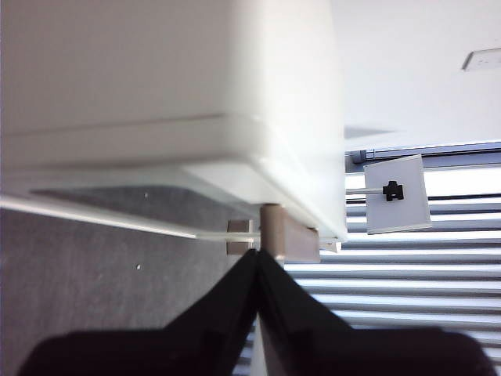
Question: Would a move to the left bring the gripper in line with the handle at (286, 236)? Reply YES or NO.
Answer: NO.

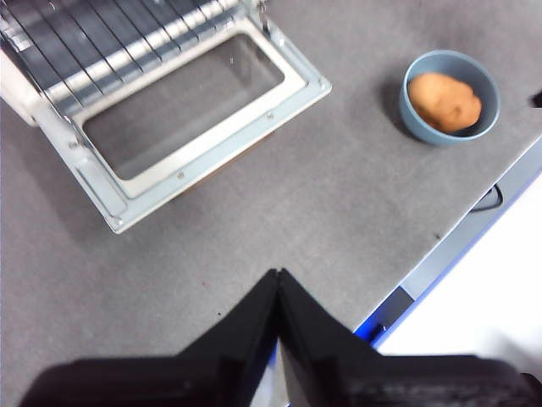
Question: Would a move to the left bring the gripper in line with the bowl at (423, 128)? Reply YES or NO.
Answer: NO.

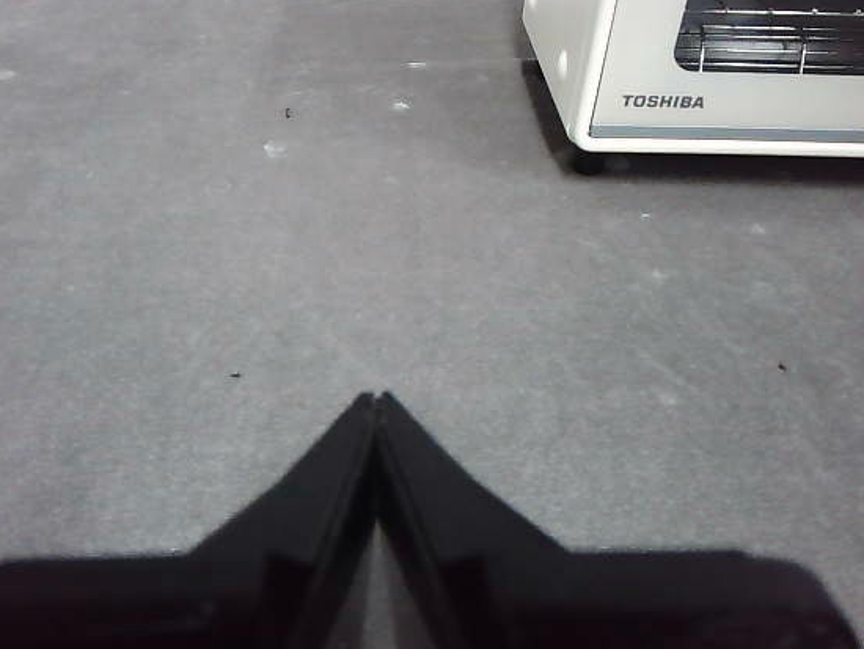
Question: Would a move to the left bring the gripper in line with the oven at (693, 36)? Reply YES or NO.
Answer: NO.

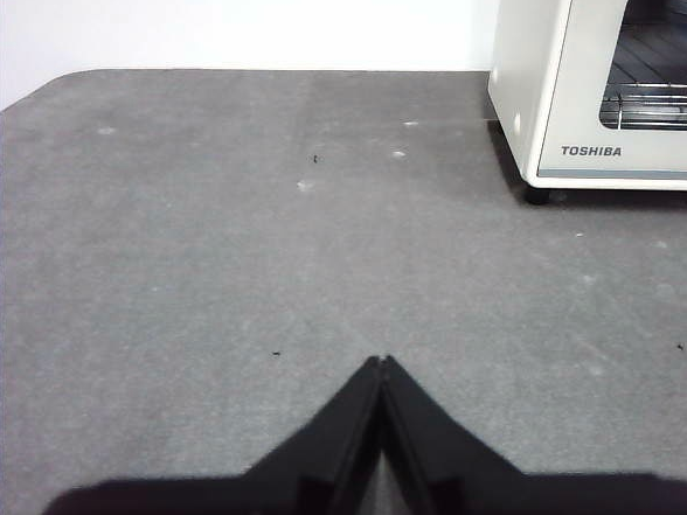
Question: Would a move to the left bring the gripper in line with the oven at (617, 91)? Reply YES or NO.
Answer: NO.

